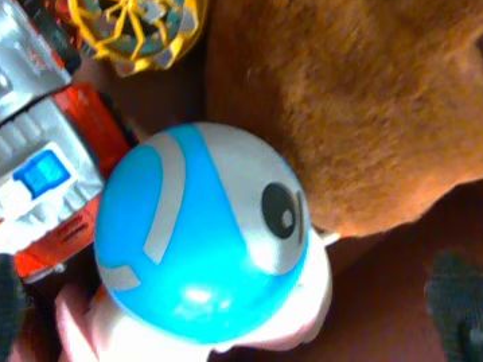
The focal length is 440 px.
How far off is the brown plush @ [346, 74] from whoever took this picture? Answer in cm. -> 13.0 cm
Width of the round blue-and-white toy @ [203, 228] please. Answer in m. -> 0.054 m
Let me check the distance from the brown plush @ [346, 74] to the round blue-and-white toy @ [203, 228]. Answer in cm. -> 6.2 cm
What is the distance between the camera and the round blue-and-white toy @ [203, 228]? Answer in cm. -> 10.4 cm
